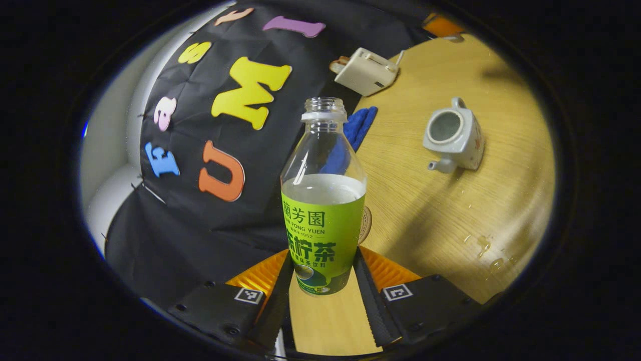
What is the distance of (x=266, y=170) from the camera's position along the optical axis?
652 mm

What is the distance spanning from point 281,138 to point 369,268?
608 mm

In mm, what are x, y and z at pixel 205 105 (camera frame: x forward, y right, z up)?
(506, -536, 411)

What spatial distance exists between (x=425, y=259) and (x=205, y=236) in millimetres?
991

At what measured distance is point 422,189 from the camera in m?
0.174

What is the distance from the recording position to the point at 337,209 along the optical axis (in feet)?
0.284

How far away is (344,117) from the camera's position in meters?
0.094

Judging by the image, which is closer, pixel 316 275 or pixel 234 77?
pixel 316 275

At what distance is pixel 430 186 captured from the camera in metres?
0.164

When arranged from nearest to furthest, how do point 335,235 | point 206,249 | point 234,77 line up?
point 335,235, point 234,77, point 206,249

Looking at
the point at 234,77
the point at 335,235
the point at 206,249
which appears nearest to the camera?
the point at 335,235

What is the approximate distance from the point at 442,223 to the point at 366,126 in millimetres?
357

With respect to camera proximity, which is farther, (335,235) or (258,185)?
(258,185)

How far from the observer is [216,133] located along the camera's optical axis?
570 millimetres

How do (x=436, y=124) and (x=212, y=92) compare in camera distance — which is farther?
(x=212, y=92)

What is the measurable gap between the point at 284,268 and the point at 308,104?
0.133 metres

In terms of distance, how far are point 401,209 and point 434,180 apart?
0.064 metres

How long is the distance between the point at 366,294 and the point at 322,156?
0.100 m

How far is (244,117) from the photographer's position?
547 millimetres

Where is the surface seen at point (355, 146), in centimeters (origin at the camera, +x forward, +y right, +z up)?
(42.5, 9.6, 11.7)

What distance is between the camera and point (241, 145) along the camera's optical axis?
0.599 m

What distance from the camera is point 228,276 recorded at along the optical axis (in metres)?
0.592

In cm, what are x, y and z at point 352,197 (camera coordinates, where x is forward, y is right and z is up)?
(9.0, 1.8, -0.9)
